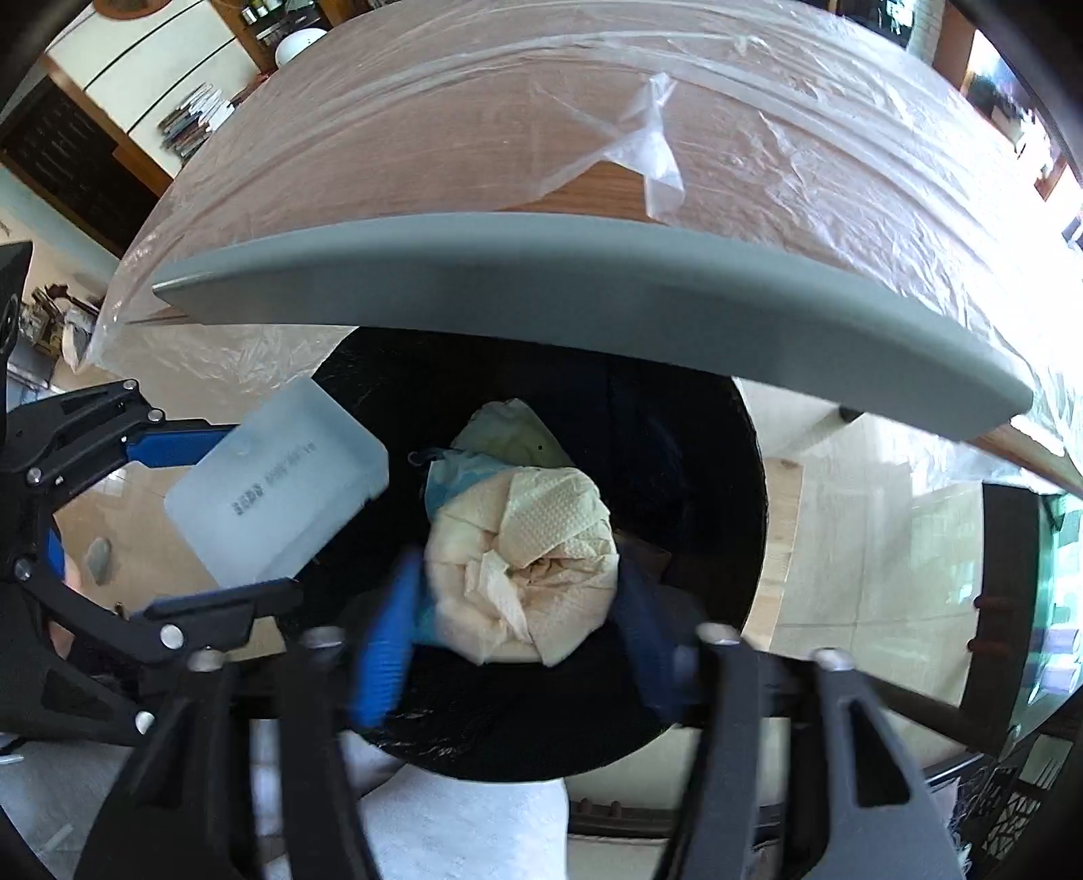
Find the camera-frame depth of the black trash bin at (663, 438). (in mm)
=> About 231 millimetres.
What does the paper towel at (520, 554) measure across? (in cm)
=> The paper towel at (520, 554): about 5 centimetres.
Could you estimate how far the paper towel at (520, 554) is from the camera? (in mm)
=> About 106 millimetres.
